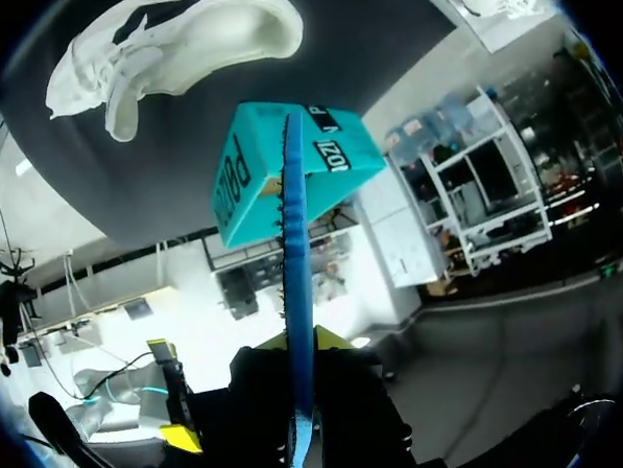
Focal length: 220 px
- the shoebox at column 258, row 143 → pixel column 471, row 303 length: 12.4 feet
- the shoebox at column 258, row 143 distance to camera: 1.0 feet
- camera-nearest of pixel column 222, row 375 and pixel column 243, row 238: Pixel column 243, row 238
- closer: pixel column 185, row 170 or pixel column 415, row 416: Pixel column 185, row 170
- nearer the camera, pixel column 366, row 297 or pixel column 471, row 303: Pixel column 471, row 303
